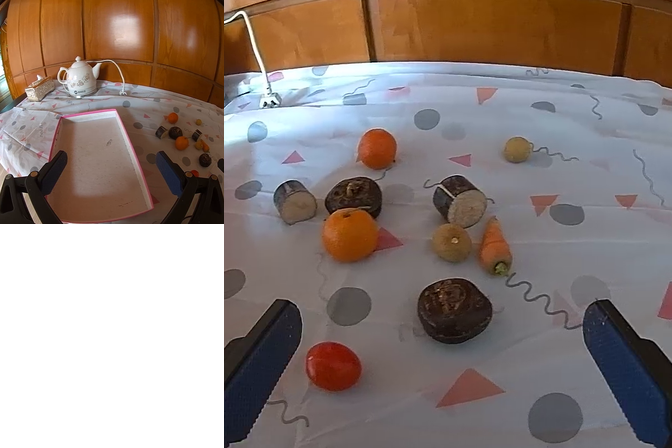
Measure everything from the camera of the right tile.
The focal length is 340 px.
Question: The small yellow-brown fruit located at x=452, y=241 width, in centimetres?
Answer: 3.0

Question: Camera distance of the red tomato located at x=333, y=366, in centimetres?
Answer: 16.0

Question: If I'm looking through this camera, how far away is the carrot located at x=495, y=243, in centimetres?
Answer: 23.4

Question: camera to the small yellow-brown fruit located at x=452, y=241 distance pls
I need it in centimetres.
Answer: 23.5

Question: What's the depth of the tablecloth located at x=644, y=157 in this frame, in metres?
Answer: 0.304

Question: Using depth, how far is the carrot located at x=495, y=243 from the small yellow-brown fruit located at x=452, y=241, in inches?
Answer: 1.2

